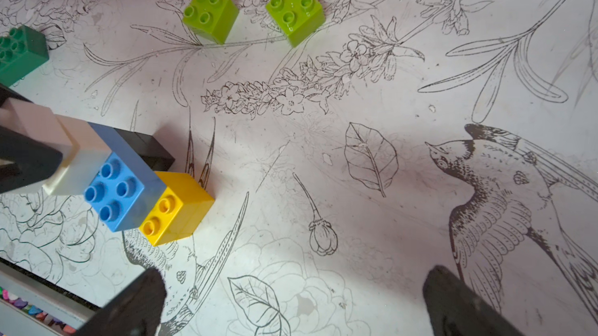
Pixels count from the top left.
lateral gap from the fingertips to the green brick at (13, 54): left by 27.4 cm
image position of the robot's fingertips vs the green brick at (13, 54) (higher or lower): lower
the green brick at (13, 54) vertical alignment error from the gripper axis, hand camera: up by 3.0 cm
